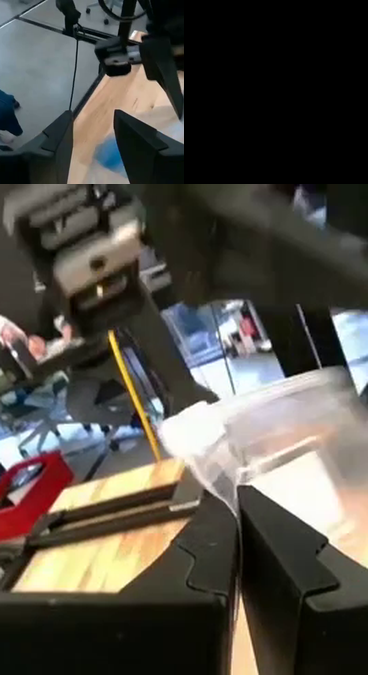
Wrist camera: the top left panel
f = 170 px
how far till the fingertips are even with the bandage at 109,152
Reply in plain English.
About 24.2 centimetres, forward only.
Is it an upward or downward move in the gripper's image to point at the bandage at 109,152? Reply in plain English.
Nudge it down.
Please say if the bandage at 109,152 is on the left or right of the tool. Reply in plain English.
Right.
